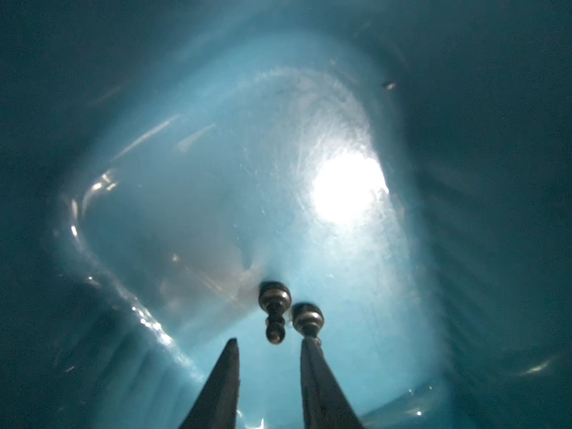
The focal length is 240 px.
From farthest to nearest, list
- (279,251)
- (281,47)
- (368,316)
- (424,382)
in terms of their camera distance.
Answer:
(424,382) → (368,316) → (279,251) → (281,47)

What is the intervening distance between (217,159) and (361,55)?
5.7cm

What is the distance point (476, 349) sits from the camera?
4.36 inches

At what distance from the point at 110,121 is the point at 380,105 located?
0.09 meters

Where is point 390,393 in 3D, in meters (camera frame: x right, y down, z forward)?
(0.067, 0.109, 0.162)

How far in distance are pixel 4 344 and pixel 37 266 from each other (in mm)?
24

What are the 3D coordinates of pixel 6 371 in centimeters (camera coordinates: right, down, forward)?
(-9.0, 4.7, 7.1)

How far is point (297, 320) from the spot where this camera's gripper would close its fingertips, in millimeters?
30

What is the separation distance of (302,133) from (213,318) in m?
0.10

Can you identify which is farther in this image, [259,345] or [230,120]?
[259,345]

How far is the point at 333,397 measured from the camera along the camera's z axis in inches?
2.62

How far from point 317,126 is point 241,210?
42 millimetres

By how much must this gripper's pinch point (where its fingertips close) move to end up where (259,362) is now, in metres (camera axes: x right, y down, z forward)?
(-0.009, 0.030, 0.047)

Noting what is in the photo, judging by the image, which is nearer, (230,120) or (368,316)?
(230,120)

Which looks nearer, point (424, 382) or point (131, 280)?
point (131, 280)

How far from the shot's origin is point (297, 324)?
12.1 cm

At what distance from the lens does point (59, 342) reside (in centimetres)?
8.7

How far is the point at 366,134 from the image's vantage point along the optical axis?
0.289 ft

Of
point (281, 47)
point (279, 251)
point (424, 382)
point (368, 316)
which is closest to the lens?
point (281, 47)

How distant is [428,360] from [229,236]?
0.449 ft

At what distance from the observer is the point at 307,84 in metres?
0.08

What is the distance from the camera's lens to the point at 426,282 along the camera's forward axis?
4.67 inches

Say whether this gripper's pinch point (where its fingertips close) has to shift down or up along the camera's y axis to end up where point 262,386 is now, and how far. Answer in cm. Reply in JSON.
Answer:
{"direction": "down", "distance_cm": 5.0}

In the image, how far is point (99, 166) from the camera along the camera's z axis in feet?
0.28

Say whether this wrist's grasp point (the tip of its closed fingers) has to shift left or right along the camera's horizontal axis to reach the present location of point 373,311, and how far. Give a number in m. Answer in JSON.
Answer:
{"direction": "right", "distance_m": 0.052}

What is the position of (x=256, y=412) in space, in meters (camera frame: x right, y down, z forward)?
(-0.021, 0.125, 0.161)

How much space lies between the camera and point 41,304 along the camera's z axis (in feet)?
0.27
